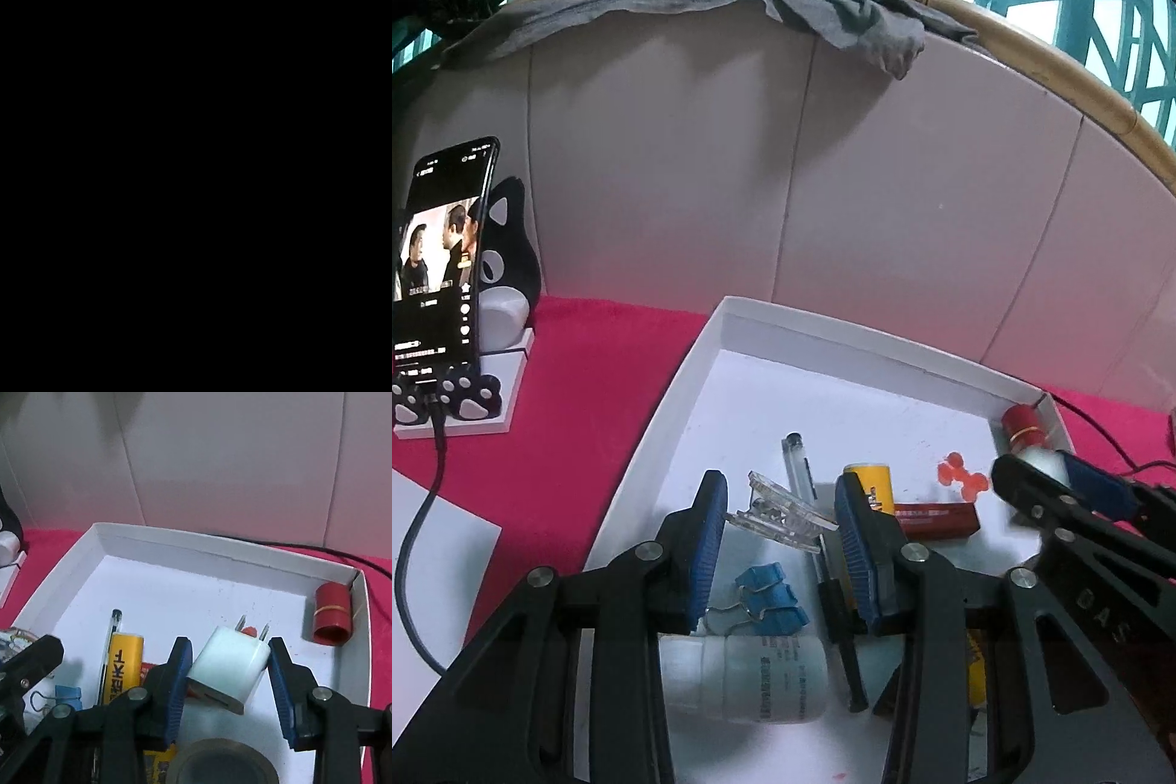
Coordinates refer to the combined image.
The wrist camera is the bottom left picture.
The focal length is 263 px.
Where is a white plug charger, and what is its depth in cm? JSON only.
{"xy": [231, 673], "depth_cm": 9.6}
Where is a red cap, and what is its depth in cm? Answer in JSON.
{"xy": [332, 618], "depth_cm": 17.1}
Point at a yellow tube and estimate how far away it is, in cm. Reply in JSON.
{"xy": [123, 664], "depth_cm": 15.1}
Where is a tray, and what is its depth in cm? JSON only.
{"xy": [223, 544], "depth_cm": 21.2}
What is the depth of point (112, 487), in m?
0.25
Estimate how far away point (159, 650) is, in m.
0.19
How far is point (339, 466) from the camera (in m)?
0.20
